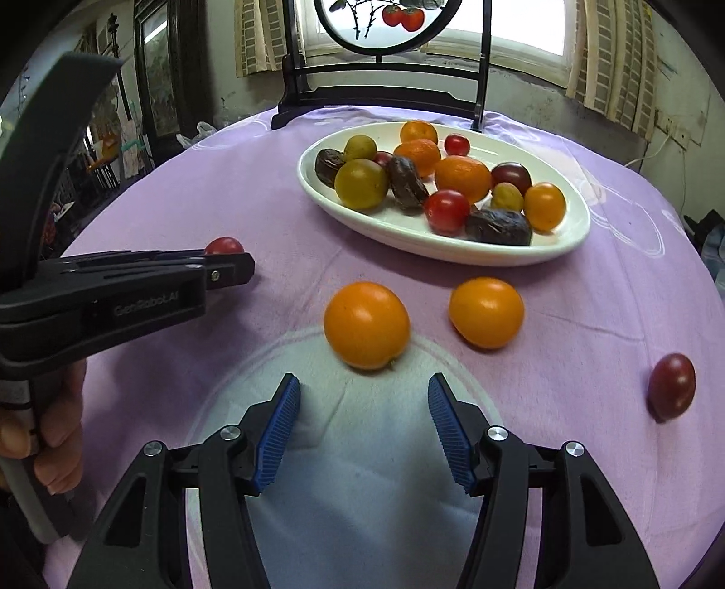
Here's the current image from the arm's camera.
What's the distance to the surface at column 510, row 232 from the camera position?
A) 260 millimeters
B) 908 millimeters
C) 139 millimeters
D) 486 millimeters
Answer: C) 139 millimeters
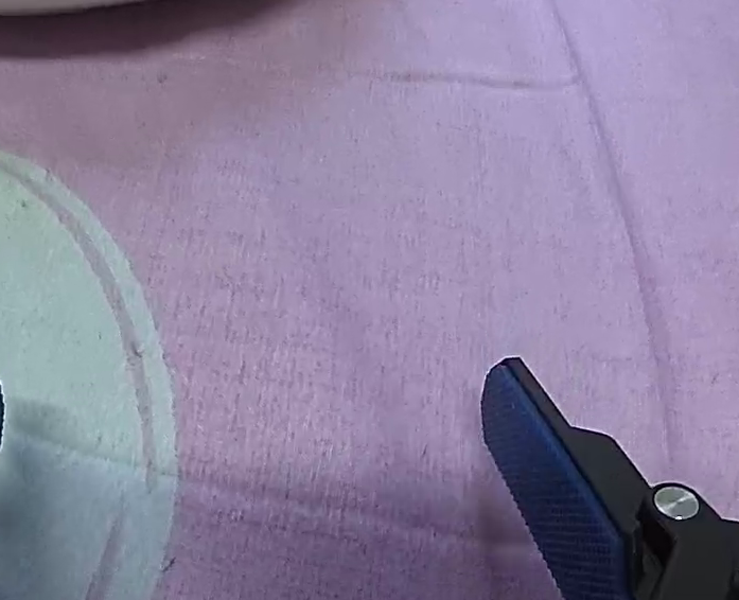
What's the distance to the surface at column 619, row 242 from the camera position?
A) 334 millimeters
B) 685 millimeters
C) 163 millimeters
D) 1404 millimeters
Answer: C) 163 millimeters
